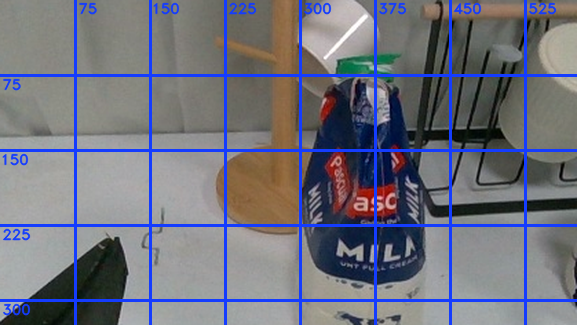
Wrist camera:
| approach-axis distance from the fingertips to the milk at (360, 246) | 130mm |
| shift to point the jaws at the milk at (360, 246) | 25mm to the right, 118mm down |
